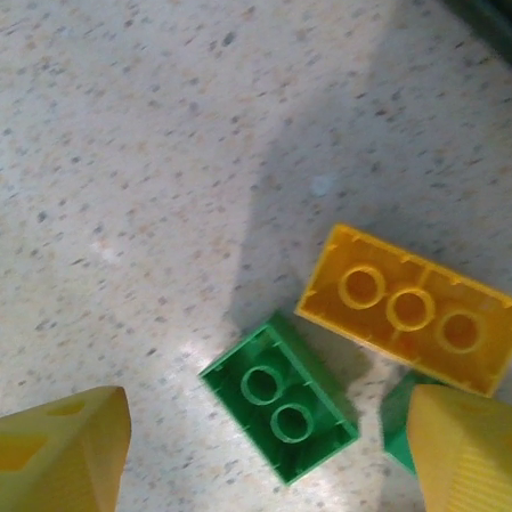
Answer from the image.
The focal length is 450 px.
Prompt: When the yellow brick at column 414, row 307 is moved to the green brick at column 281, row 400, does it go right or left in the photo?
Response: left

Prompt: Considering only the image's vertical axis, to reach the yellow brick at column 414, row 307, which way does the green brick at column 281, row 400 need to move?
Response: up

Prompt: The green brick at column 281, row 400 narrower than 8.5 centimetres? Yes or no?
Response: Yes.

